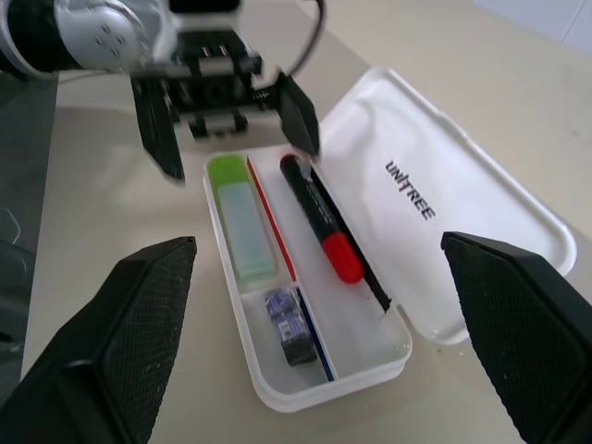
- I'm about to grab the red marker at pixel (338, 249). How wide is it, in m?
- 0.015 metres.
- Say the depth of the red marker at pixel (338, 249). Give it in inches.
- 8.9 inches.
